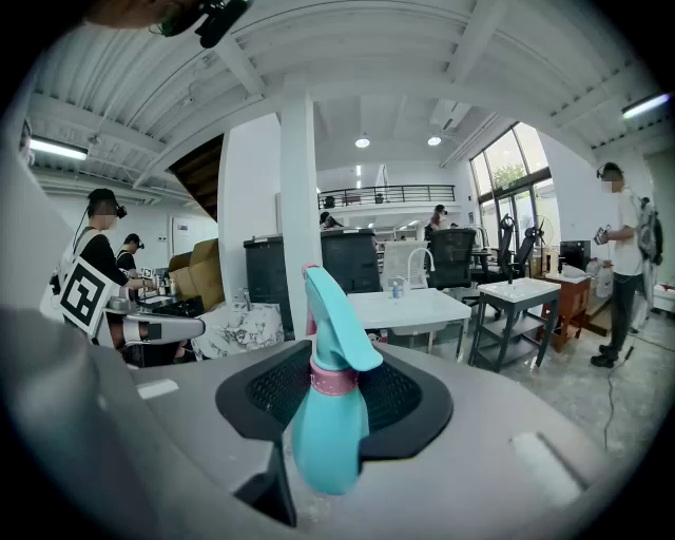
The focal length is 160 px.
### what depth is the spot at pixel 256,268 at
1.42m.

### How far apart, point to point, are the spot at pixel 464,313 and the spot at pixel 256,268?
1.64m.

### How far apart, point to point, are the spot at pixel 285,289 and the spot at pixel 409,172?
7.02m.

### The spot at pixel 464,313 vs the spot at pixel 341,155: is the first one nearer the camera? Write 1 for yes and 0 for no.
1

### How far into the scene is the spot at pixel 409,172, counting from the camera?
5.85m.

